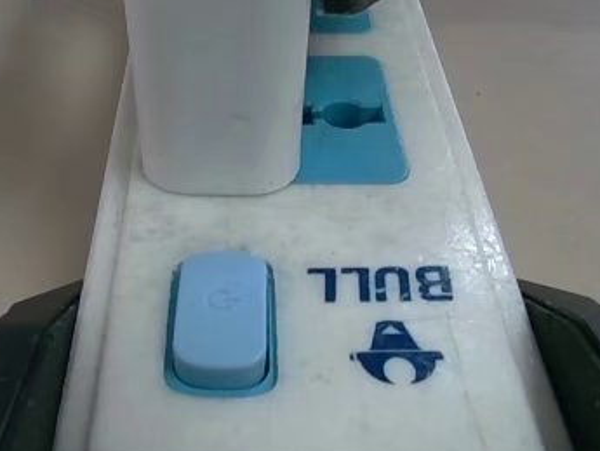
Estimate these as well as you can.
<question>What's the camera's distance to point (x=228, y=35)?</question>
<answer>Around 8.4 cm.</answer>
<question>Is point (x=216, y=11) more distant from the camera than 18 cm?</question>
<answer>no</answer>
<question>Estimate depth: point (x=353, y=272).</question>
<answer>9.4 cm from the camera.</answer>
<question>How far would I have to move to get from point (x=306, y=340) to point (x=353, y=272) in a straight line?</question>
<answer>Somewhere around 1.3 cm.</answer>
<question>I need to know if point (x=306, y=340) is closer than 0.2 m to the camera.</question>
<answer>yes</answer>
